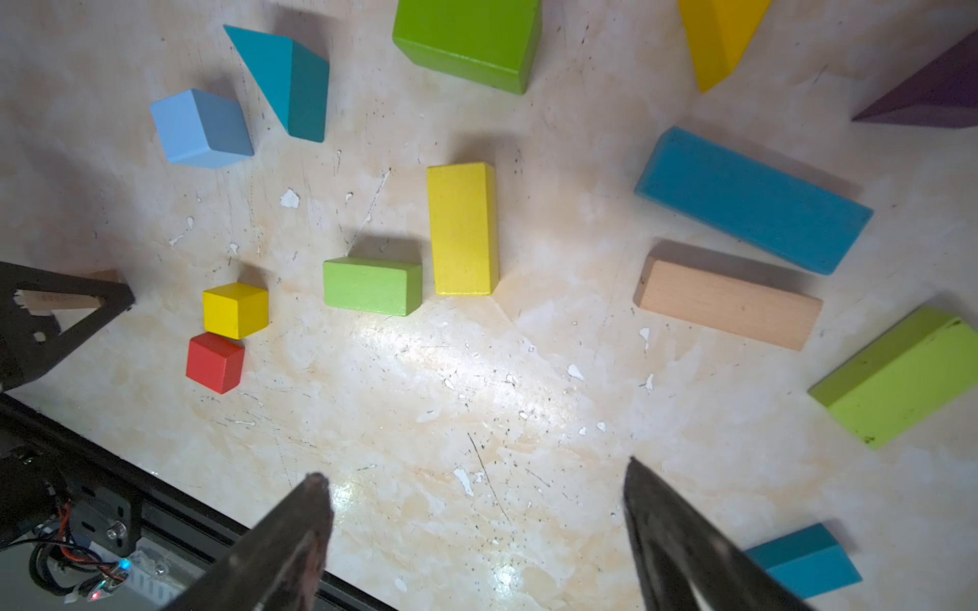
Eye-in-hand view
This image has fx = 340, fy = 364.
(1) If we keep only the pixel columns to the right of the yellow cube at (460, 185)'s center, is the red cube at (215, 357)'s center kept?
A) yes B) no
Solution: B)
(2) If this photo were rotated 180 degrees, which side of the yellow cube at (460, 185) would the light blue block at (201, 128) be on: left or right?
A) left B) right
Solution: B)
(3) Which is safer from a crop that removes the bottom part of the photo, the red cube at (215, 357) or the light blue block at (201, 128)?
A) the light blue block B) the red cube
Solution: A)
